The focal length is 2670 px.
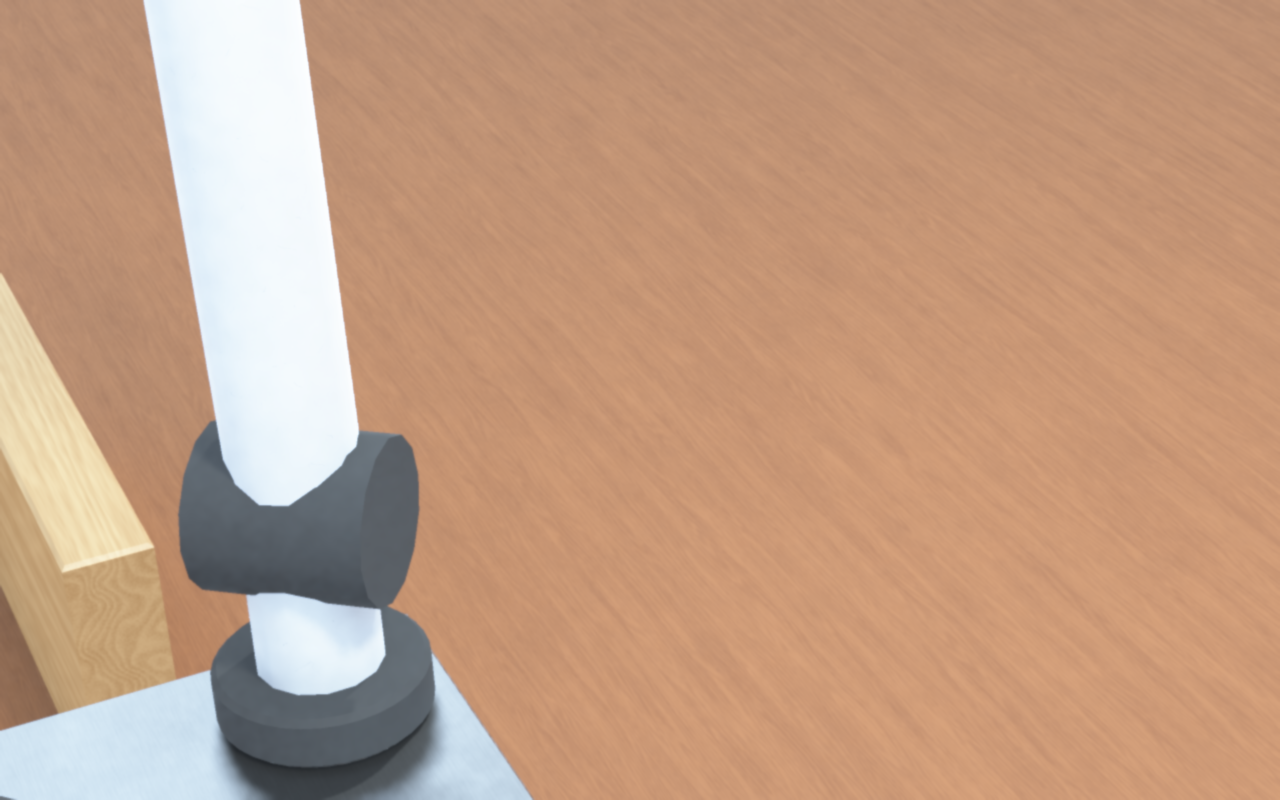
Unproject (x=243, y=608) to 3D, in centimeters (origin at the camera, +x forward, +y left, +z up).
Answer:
(278.7, 41.5, -21.8)

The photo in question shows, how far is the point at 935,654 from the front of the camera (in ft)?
8.724

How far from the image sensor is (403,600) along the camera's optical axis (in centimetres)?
278.6

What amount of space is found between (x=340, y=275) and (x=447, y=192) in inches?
10.44

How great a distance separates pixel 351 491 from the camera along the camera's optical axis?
148.4cm

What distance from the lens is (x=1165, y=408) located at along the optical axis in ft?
10.012

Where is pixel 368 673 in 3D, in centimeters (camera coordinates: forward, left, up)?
(157.1, 16.0, -16.1)

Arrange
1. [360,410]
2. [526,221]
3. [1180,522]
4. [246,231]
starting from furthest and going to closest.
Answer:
[526,221] → [360,410] → [1180,522] → [246,231]

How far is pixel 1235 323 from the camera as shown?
10.554ft

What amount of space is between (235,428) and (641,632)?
1.281 meters

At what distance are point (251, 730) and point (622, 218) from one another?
2050 millimetres

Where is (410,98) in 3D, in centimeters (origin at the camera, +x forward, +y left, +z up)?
(392.2, 33.8, 44.4)

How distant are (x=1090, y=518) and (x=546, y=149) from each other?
1179mm

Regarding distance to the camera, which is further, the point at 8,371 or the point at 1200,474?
the point at 1200,474

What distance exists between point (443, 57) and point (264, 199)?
269.6 centimetres

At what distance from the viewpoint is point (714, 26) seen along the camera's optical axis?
4108 mm

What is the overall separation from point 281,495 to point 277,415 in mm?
53

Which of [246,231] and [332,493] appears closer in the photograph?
[246,231]

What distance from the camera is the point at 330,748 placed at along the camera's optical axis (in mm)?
1545

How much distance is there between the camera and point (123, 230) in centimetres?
358.3

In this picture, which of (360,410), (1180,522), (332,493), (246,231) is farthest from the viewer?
(360,410)

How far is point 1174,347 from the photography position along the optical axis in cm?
317.3

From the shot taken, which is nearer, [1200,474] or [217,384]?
[217,384]
